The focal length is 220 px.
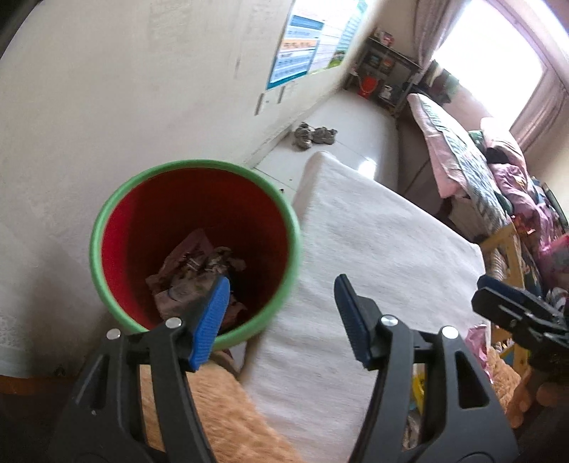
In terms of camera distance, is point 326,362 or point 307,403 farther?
point 326,362

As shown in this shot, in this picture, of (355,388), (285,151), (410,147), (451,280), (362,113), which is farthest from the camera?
(362,113)

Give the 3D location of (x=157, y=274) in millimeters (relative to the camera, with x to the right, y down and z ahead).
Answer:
(-229, 91, 345)

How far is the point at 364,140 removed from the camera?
1.444m

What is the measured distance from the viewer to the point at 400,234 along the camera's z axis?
13.97 inches

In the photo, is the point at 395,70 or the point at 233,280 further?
the point at 395,70

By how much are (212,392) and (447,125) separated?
1.648m

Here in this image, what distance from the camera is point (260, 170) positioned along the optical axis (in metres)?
0.986

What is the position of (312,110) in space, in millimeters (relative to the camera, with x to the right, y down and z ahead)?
(206, -803, 1405)

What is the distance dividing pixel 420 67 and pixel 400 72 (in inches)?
11.44

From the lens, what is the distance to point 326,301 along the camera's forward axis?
254mm

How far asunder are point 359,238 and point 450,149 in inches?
33.38

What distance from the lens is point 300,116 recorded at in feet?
4.049

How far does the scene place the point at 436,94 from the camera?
1.836 meters

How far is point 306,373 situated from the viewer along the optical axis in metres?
0.199

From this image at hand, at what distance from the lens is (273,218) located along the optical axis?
286 mm

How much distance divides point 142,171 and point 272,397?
427 mm

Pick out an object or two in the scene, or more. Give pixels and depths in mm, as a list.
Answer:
- white cloth-covered table [373, 242]: 326 mm
- cream wall [124, 89]: 210 mm
- shelf [384, 71]: 1949 mm
